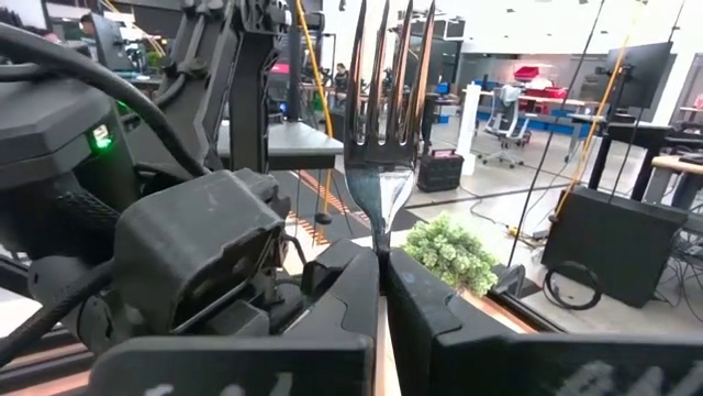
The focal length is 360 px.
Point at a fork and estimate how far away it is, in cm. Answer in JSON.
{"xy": [379, 155], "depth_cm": 11.0}
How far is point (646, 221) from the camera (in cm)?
199.6
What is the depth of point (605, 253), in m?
2.152
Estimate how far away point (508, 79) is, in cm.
530.9
